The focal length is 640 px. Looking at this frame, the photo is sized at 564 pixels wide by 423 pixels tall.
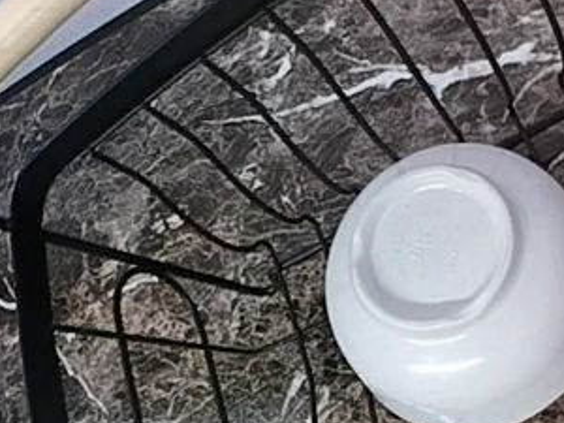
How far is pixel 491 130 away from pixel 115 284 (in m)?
0.240

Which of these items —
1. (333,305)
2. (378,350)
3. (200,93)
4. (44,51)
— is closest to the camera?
(378,350)

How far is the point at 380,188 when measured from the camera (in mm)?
231

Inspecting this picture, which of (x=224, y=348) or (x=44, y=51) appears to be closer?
(x=224, y=348)

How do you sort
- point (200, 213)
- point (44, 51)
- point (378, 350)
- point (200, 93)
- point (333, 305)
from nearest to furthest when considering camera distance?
point (378, 350) → point (333, 305) → point (200, 213) → point (200, 93) → point (44, 51)

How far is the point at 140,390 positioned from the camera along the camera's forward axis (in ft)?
1.175

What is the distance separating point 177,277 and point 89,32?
0.802ft

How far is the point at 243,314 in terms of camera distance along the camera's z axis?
33.8 cm

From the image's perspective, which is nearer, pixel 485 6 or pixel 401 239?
pixel 401 239

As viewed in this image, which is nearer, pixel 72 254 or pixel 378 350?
pixel 378 350

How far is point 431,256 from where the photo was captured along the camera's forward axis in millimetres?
210

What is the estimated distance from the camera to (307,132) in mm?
350

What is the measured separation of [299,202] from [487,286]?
0.159 meters

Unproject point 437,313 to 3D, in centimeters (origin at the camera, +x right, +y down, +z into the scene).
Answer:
(5.0, 3.1, 20.0)

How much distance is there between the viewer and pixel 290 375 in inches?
12.36

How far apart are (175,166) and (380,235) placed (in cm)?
19.9

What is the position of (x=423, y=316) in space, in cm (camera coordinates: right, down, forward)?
(4.6, 3.3, 20.1)

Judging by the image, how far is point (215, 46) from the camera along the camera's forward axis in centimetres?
19.9

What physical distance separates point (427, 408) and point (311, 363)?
0.105 meters

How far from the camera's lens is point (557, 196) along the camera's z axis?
0.690 feet

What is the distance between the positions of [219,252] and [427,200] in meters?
0.165

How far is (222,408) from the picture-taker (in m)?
0.319

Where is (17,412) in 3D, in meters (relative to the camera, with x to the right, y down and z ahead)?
(-0.184, 0.140, 0.408)
